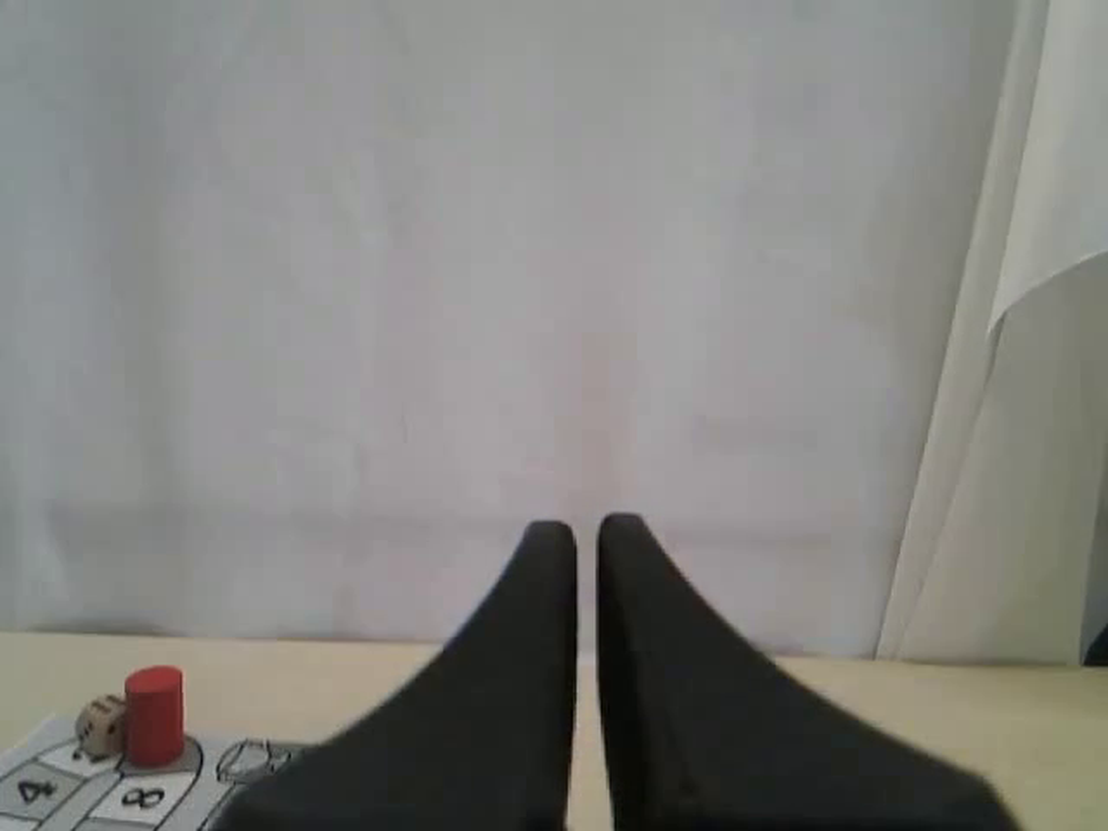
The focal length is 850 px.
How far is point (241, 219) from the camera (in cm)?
67.9
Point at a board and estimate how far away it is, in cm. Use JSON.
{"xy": [56, 788], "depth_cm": 52.5}
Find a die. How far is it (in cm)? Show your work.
Position in the image: (101, 722)
Edges: (75, 726), (123, 726)
Size in the image = 123 - 75 = 48 px
Real size: about 3.3 cm
Distance from the camera = focal length * real size / size in the image = 850 * 3.3 / 48 = 58.4 cm
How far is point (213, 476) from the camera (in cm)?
71.4
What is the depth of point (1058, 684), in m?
0.738
